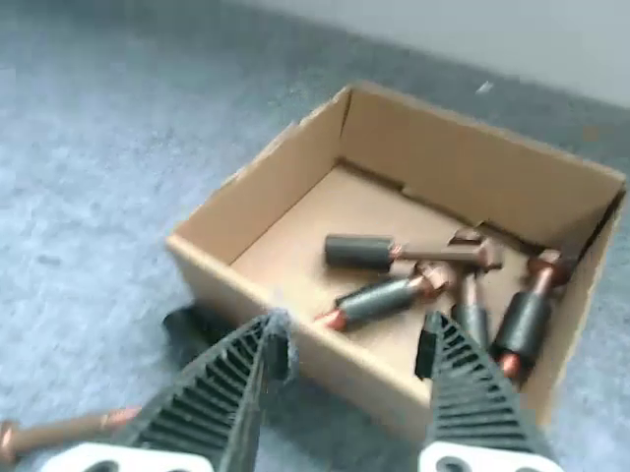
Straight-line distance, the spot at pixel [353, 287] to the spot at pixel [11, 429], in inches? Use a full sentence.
distance from the spot at pixel [353, 287] to the spot at pixel [11, 429] is roughly 6.1 inches
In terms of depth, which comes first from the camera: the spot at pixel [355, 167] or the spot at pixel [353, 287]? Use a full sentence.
The spot at pixel [355, 167] and the spot at pixel [353, 287] differ in depth, and the closer of them is the spot at pixel [353, 287].
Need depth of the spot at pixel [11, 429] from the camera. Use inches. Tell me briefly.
The depth of the spot at pixel [11, 429] is 6.8 inches.
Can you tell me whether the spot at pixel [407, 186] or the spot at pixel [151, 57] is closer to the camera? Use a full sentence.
Between the spot at pixel [407, 186] and the spot at pixel [151, 57], the one more in the foreground is the spot at pixel [407, 186].
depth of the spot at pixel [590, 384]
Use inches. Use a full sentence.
Along the camera's viewing axis, the spot at pixel [590, 384] is 7.7 inches out.
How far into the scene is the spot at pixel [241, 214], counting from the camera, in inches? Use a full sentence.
From the viewpoint of this photo, the spot at pixel [241, 214] is 8.8 inches away.
